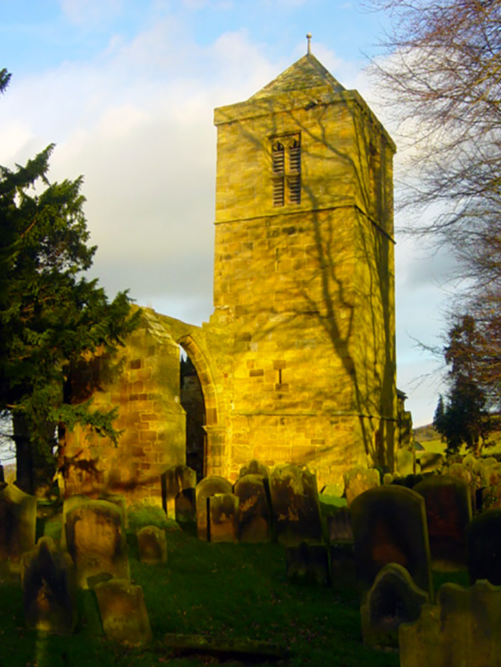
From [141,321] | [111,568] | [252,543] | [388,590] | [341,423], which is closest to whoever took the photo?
[388,590]

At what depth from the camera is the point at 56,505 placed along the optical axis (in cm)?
1267

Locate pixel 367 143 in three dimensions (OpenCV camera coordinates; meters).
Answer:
(3.22, -5.23, 20.39)

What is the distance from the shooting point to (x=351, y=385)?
58.9ft

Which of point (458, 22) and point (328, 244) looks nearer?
point (458, 22)

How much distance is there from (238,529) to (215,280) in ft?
34.0

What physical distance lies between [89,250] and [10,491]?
7.85 m

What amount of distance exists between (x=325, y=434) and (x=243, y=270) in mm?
4861

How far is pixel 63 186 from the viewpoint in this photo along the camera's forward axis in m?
12.9

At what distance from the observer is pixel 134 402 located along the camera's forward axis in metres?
14.2

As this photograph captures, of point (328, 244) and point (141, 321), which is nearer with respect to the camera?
point (141, 321)

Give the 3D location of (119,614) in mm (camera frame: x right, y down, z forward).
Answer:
(-1063, 2282, 6020)

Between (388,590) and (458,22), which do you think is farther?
(458,22)

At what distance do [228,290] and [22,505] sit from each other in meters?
12.4

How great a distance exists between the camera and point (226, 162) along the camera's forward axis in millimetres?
20497

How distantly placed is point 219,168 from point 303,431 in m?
7.69

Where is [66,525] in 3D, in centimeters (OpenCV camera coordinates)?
(-185, 194, 748)

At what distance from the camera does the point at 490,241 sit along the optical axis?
9.90m

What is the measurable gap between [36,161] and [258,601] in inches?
359

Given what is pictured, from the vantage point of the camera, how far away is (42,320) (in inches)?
456

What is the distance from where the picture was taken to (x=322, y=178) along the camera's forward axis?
63.3ft

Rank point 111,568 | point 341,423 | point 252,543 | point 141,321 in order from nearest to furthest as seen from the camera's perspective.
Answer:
point 111,568 < point 252,543 < point 141,321 < point 341,423

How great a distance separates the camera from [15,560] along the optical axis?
7547mm
